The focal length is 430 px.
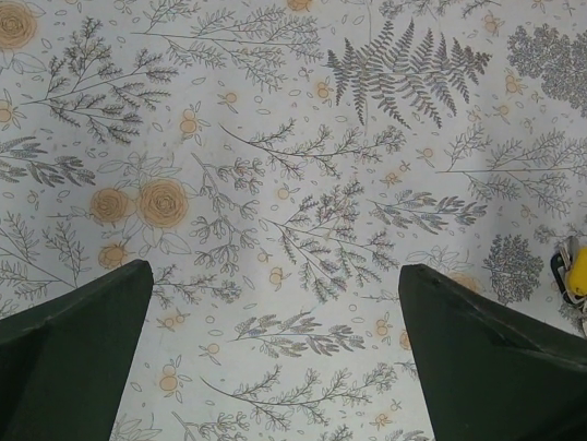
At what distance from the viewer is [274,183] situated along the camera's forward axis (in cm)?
34.8

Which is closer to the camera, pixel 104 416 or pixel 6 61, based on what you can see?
pixel 104 416

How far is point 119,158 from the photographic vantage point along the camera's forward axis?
0.328 meters

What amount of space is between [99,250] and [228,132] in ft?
0.447

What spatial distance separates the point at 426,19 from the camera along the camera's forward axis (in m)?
0.385

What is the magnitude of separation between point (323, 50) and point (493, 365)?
0.328 metres

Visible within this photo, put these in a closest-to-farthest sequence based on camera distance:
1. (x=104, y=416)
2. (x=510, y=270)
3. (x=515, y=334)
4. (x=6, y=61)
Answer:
(x=515, y=334), (x=104, y=416), (x=6, y=61), (x=510, y=270)

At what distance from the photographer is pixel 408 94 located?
0.376 m

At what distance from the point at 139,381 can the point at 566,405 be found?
31.4cm

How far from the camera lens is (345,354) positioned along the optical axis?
0.349 m

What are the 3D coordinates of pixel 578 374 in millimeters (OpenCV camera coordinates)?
(42, 23, 63)

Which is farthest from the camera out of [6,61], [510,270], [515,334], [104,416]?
[510,270]

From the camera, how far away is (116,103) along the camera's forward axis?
1.083ft

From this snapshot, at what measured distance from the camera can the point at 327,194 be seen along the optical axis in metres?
0.356

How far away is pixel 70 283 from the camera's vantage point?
31.5 cm

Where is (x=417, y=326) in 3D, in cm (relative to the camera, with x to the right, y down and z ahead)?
(4.0, 3.4, 13.7)

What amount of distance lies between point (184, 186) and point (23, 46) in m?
0.164

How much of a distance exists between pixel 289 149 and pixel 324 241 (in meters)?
0.082

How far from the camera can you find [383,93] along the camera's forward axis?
1.220ft

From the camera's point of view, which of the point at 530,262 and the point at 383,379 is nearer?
the point at 383,379

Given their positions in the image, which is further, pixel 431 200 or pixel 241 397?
pixel 431 200

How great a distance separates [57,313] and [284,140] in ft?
0.912

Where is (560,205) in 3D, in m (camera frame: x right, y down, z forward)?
(0.248, -0.014, 0.396)
